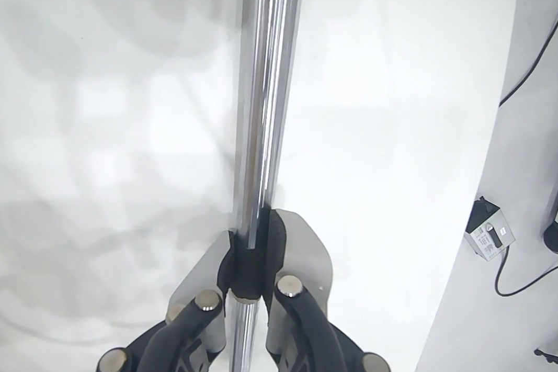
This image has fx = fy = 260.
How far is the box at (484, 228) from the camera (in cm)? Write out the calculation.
Actual size ≈ 14.9 cm
Endpoints: (468, 241), (503, 215)
Apparent size = √((503 - 468)² + (241 - 215)²) = 44 px
Distance = focal length · actual size / apparent size = 260 · 14.9 / 44 = 88.0 cm
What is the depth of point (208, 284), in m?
0.095
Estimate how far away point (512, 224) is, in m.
0.976
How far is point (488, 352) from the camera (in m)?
1.512
